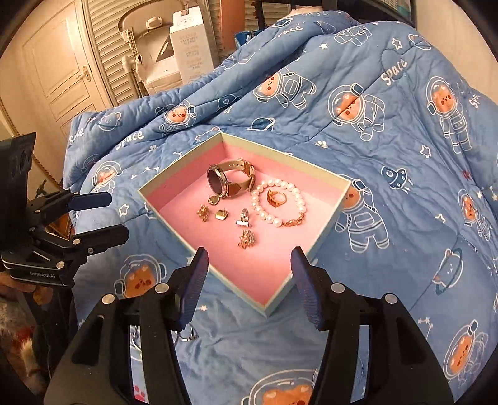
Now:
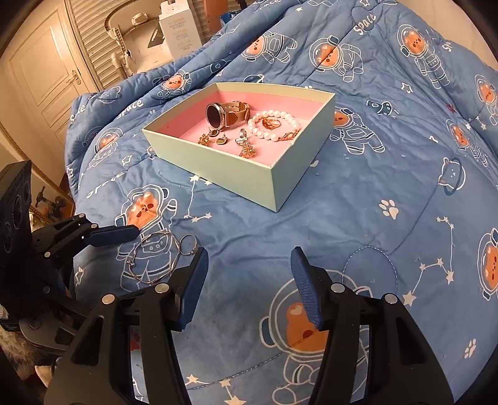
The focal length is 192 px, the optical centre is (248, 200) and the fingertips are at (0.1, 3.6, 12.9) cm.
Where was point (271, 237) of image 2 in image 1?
[259, 339]
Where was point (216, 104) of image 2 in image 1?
[218, 169]
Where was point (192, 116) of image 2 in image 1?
[193, 172]
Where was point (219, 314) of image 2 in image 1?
[210, 390]
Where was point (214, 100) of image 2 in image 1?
[217, 159]
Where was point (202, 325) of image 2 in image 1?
[197, 395]
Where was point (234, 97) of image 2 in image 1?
[240, 154]
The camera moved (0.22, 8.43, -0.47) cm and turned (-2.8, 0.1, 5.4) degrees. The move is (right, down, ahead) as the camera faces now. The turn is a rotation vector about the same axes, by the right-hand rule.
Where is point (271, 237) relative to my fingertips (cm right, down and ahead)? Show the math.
Same point in image 1: (259, 339)
Lens distortion: too large to triangulate
Depth ≈ 14.5 cm
Right of the camera = (x - centre x) * depth / focal length = (271 - 248) * 14.5 / 192 = 1.7 cm
Down from the camera = (y - centre y) * depth / focal length = (237 - 200) * 14.5 / 192 = 2.8 cm
Offset = (right, down, depth) - fingertips = (1.7, 2.8, 14.5) - (0.1, 3.6, 12.9) = (1.6, -0.8, 1.6) cm
Between the fingers? no
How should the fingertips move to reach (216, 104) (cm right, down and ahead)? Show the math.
Same point in image 1: (218, 169)
Lens distortion: too large to triangulate
Depth ≈ 22.8 cm
Right of the camera ≈ -4.2 cm
Down from the camera ≈ -12.8 cm
Offset = (right, down, depth) - fingertips = (-4.2, -12.8, 22.8) - (0.1, 3.6, 12.9) = (-4.3, -16.4, 9.9) cm
Between the fingers? no
